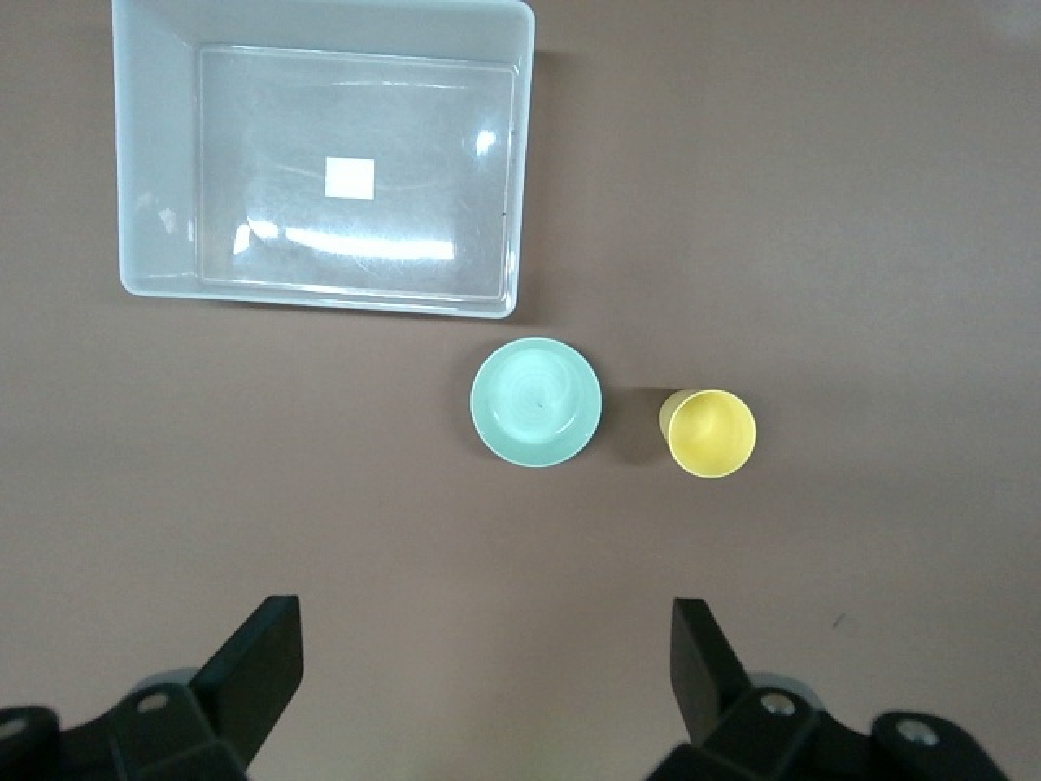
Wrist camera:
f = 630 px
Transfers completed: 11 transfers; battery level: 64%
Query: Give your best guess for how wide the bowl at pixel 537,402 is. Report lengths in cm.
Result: 12.5 cm
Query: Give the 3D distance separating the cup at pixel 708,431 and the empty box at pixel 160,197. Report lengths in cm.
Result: 53.0 cm
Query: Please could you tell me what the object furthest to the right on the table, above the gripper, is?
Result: It is a yellow cup.
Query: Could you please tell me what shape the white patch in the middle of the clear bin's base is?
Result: The white patch is roughly square.
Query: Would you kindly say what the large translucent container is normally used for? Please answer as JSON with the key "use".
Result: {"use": "storing or carrying items"}
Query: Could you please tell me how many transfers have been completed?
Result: 11 transfers have been completed.
